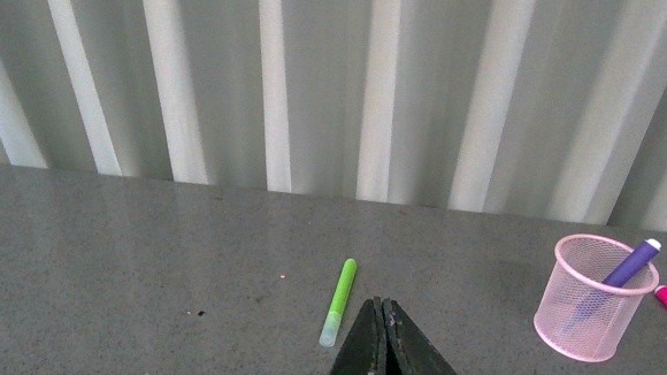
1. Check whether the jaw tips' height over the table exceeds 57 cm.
no
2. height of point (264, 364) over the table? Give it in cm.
0.0 cm
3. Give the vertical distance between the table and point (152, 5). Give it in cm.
26.8 cm
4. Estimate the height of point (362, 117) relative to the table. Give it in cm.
13.0 cm
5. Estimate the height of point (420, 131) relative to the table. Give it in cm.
11.7 cm
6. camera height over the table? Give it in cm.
34.3 cm
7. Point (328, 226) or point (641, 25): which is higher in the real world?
point (641, 25)
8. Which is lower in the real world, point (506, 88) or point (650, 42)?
point (506, 88)
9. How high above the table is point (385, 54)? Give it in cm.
22.5 cm
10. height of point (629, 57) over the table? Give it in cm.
24.1 cm
